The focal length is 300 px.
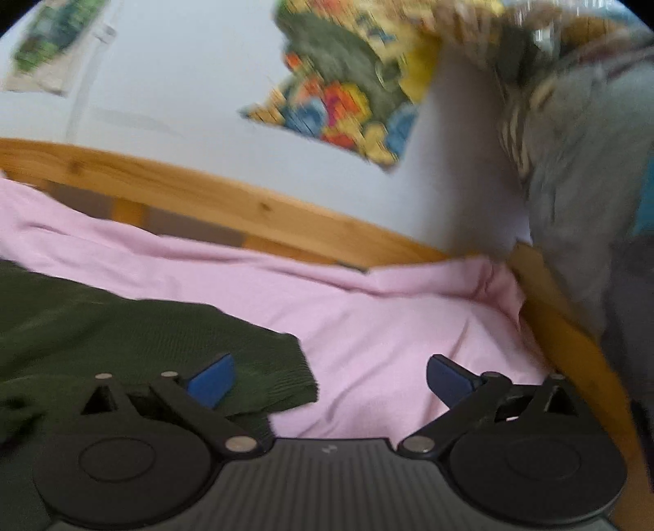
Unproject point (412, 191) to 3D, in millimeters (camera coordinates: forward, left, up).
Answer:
(451, -123, 146)

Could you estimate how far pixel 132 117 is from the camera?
0.336 metres

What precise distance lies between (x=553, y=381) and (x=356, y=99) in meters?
0.435

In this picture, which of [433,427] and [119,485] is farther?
[433,427]

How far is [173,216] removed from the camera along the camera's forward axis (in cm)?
34.3

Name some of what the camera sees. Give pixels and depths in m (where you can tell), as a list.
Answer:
- garment (123,339)
- sheet (388,327): 0.296 m

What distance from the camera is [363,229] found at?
387 mm

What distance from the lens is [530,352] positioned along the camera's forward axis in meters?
0.273

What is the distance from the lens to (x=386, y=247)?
39.9cm

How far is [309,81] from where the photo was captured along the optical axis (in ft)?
1.200

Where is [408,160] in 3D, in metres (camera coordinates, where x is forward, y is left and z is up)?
(0.431, -0.116, 0.191)

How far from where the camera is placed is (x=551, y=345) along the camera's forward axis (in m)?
0.297

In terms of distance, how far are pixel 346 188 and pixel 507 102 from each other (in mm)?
284

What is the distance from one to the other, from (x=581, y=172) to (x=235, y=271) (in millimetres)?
366

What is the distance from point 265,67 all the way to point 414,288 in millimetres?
377

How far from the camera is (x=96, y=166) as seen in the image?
293 millimetres

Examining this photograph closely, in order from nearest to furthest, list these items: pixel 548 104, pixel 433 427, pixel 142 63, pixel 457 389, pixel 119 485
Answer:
pixel 119 485 < pixel 433 427 < pixel 457 389 < pixel 548 104 < pixel 142 63

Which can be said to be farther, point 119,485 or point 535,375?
point 535,375
